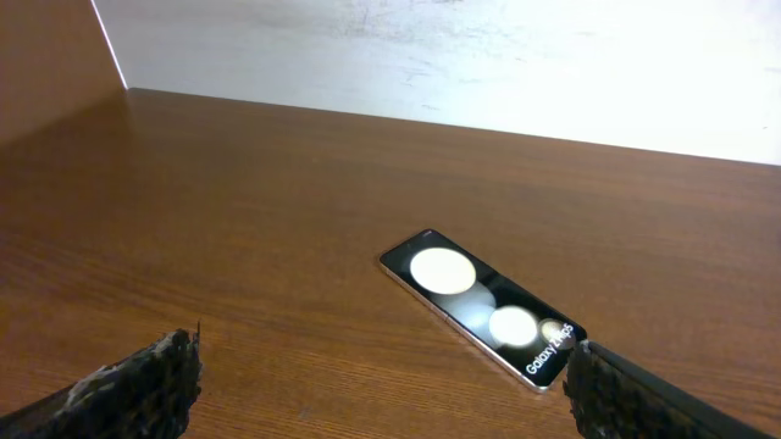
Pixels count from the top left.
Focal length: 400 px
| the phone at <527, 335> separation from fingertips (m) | 0.232 |
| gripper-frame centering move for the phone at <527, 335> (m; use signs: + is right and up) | (0.103, -0.136) |
